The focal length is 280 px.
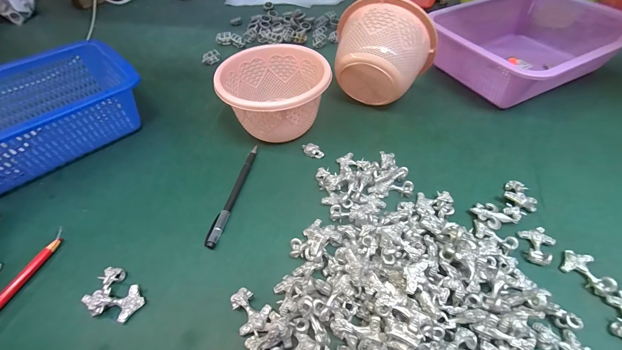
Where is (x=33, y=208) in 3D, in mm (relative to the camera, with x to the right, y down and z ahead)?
(-335, 41, 334)

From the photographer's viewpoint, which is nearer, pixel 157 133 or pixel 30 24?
pixel 157 133

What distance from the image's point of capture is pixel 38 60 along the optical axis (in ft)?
1.302

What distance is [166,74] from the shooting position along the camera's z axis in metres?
0.518

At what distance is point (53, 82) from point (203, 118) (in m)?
0.231

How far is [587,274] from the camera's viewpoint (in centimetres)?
25.7

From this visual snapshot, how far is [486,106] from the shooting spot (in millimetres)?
431

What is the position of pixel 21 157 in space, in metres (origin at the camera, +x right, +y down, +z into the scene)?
(-0.340, -0.020, 0.324)

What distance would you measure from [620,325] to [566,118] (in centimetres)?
29.9

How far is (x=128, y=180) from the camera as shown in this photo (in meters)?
0.352

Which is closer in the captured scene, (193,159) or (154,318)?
(154,318)

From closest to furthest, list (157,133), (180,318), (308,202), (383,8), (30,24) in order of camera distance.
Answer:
1. (180,318)
2. (308,202)
3. (383,8)
4. (157,133)
5. (30,24)

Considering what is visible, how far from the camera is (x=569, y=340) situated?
22.6 centimetres

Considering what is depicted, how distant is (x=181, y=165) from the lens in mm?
375

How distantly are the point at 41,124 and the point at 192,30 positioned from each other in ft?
1.497

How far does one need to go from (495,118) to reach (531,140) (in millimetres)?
58

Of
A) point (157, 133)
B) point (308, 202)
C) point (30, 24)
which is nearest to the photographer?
point (308, 202)

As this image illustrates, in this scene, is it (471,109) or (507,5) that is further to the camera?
(507,5)

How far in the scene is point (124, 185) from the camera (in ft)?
1.140

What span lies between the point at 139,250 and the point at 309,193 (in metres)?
0.197

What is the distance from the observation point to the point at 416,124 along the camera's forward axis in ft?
1.349

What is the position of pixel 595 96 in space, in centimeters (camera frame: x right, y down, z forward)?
(46.1, -12.7, 44.8)

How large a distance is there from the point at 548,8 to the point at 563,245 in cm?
48.9
